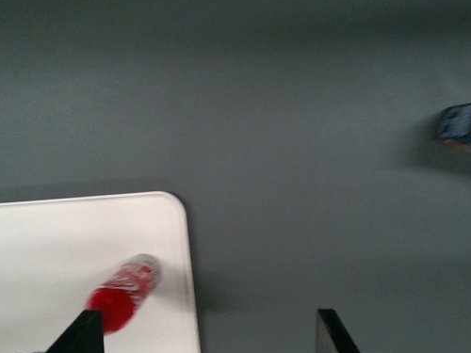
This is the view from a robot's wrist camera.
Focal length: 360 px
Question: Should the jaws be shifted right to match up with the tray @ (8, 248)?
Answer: Nope.

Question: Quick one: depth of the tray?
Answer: The camera sees the tray at a depth of 48.8 centimetres.

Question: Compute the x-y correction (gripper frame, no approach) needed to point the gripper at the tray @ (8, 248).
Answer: To center the tray @ (8, 248) on the tool axis, the gripper moves 29.0 centimetres to the left and 6.6 centimetres down.

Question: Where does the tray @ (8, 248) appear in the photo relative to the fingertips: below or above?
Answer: In the photo, the tray @ (8, 248) is above the fingertips.

